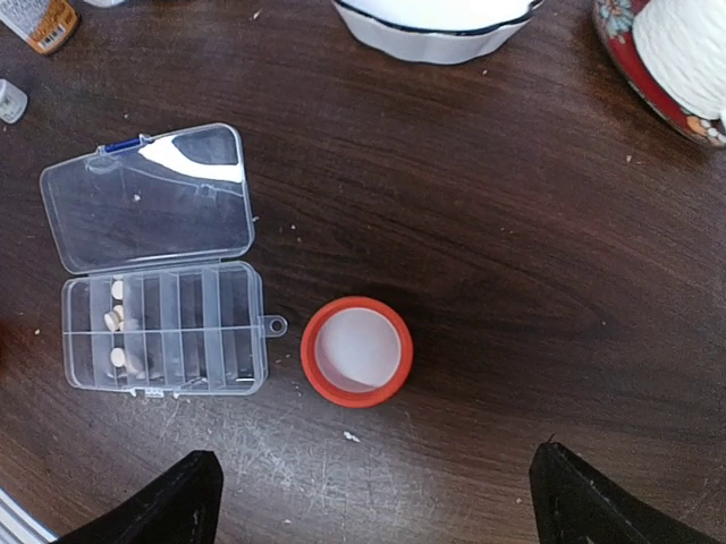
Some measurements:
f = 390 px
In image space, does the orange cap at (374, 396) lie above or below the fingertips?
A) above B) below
A) above
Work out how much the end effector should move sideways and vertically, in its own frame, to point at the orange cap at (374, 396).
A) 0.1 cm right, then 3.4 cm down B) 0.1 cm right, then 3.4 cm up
A) 0.1 cm right, then 3.4 cm down
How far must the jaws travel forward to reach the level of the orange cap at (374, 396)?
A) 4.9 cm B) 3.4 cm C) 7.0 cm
C) 7.0 cm
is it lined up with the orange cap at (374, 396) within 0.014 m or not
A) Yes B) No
B) No
